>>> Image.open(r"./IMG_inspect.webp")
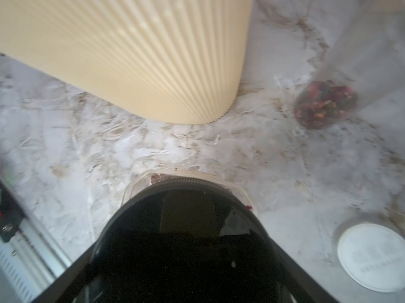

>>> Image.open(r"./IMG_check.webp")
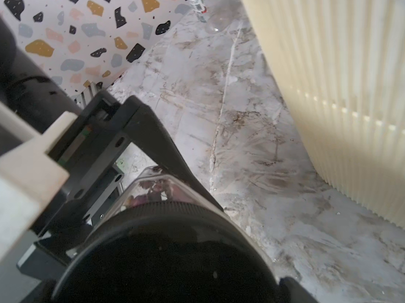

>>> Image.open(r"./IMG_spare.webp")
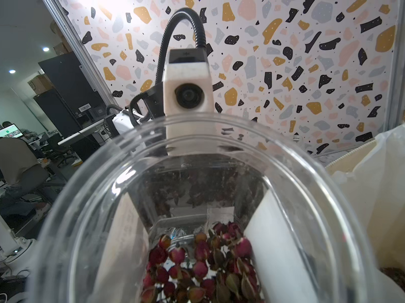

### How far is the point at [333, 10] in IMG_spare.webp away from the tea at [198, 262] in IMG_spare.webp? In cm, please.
75.2 centimeters

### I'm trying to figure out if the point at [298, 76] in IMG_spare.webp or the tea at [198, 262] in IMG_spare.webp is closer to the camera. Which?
the tea at [198, 262] in IMG_spare.webp

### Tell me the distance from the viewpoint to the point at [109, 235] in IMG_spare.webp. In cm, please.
6.7 centimeters

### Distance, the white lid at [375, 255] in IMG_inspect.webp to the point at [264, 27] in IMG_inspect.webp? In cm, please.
30.0 centimeters

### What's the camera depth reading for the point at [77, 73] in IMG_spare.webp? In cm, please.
75.6 centimeters

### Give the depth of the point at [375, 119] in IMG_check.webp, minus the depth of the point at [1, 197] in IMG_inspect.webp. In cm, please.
-19.1 centimeters

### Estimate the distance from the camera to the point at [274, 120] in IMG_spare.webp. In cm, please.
70.5 centimeters

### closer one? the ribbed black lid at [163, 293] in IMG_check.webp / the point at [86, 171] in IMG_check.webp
the ribbed black lid at [163, 293] in IMG_check.webp

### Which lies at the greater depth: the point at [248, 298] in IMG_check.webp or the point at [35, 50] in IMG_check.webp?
the point at [35, 50] in IMG_check.webp

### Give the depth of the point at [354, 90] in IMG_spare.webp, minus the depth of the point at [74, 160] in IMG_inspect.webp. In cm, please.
30.7 centimeters

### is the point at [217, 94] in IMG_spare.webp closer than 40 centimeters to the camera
no

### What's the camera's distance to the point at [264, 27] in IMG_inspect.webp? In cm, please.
27.0 centimeters

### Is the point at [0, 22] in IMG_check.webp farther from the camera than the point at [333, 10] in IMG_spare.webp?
no

